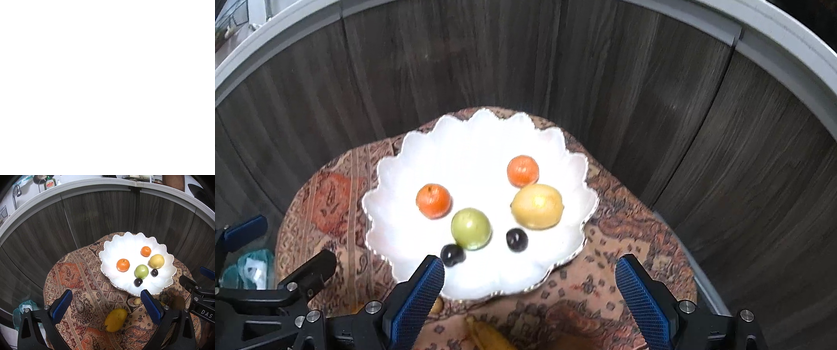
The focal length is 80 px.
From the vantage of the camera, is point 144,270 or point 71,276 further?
point 71,276

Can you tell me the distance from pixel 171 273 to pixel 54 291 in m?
0.43

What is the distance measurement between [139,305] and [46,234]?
48.0cm

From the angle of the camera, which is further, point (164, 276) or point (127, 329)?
point (164, 276)

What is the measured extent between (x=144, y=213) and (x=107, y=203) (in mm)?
241

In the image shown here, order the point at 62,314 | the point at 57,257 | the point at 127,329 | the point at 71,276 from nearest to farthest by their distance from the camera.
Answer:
the point at 62,314, the point at 127,329, the point at 71,276, the point at 57,257

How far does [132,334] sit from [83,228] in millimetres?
494

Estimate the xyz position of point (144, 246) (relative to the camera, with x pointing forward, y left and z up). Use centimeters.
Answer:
(34.1, -17.2, 9.2)

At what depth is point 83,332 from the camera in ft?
0.58

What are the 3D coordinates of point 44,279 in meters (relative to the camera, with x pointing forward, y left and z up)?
(0.441, 0.427, -0.087)

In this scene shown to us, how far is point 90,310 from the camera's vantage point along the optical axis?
0.22m

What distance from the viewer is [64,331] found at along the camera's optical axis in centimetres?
17.4

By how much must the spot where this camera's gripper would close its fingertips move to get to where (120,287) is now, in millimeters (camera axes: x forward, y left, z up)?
(76, -36, -20)

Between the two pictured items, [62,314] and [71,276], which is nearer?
[62,314]

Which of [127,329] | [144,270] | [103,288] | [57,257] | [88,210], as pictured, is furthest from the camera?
[57,257]

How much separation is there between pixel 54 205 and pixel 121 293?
44.1 centimetres

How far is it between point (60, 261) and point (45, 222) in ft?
0.68

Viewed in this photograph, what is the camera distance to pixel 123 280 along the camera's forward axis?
0.27m

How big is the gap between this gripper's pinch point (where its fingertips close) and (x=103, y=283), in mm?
154

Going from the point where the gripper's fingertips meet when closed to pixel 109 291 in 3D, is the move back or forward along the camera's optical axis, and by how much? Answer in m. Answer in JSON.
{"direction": "forward", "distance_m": 0.132}

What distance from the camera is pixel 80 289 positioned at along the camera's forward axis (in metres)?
0.27

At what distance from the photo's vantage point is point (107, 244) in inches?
12.37

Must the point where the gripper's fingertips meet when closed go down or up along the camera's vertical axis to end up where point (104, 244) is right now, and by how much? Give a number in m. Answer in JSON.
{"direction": "up", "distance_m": 0.118}

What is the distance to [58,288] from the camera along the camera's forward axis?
0.27 meters

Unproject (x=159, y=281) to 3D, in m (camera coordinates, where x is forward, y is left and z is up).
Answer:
(0.246, -0.189, -0.054)

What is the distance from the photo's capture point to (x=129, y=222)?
1.738 feet

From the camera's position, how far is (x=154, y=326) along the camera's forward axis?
0.557 feet
